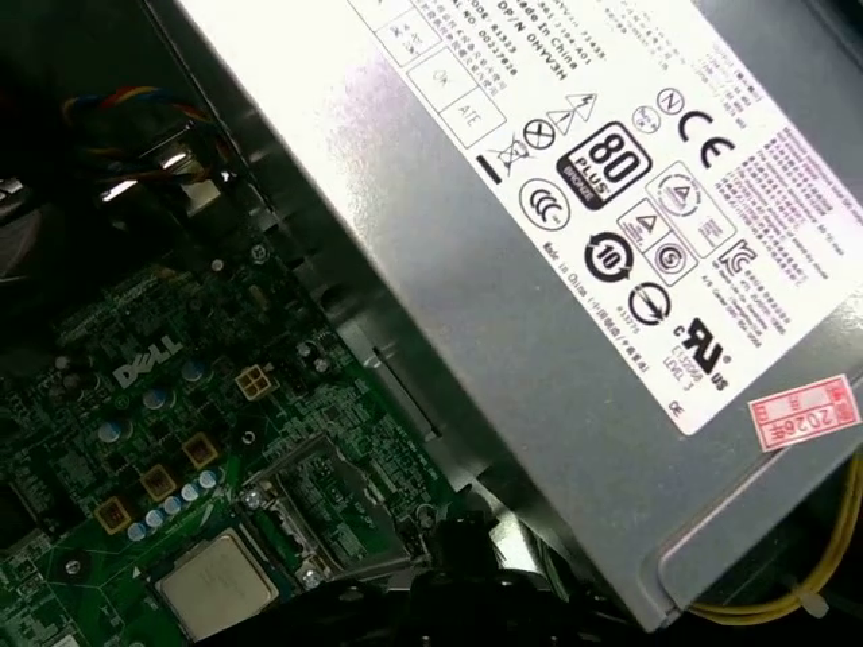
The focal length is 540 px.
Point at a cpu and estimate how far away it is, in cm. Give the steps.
Pixel: (217, 584)
Opposite edges: (175, 614), (257, 559)
Size in pixels = √((257 - 175)² + (614 - 559)²) = 99 px
Physical size ≈ 3.3 cm
Depth = focal length · physical size / size in pixels = 540 · 3.3 / 99 = 18.0 cm
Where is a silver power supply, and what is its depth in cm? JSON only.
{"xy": [540, 202], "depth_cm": 7.2}
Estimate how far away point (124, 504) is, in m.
0.187
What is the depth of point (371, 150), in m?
0.071
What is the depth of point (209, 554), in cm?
18.7
